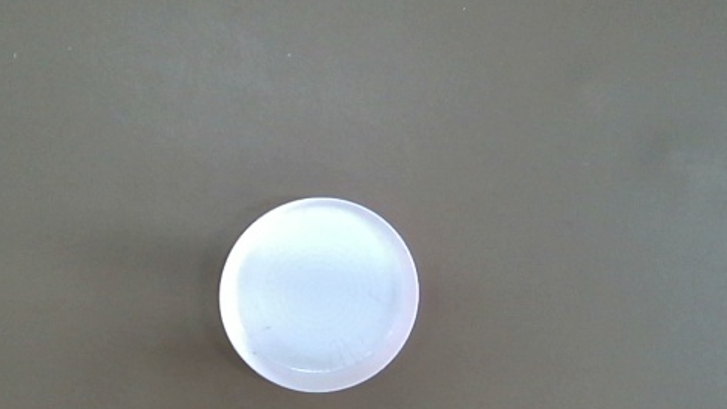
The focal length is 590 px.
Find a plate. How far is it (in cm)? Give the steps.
Location: (317, 290)
Edge pixels: (220, 295), (418, 295)
Size in the image = 418 - 220 = 198 px
Real size ≈ 18.7 cm
Depth = focal length * real size / size in the image = 590 * 18.7 / 198 = 55.7 cm
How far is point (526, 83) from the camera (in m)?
0.541
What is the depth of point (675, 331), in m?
0.589
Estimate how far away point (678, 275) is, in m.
0.579
